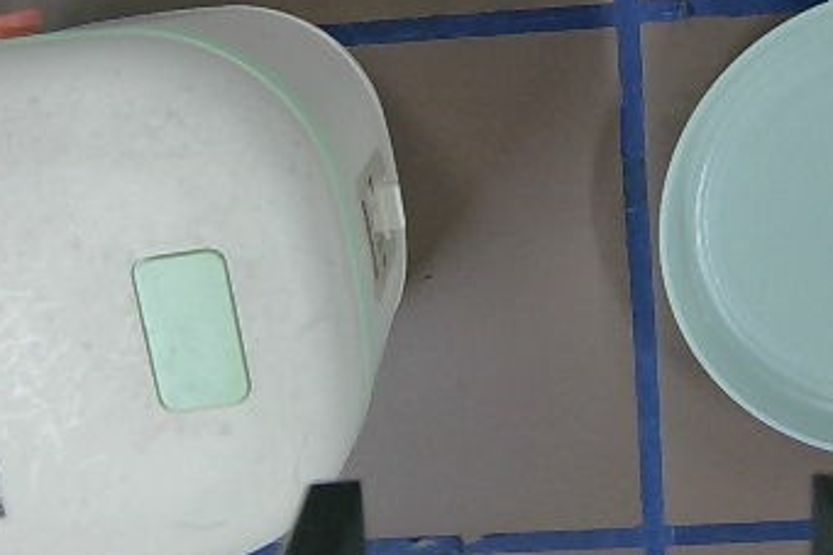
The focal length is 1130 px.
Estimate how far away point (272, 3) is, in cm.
48.2
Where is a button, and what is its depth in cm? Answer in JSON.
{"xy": [184, 287], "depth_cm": 31.0}
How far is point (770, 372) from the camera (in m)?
0.487
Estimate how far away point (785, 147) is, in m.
0.472
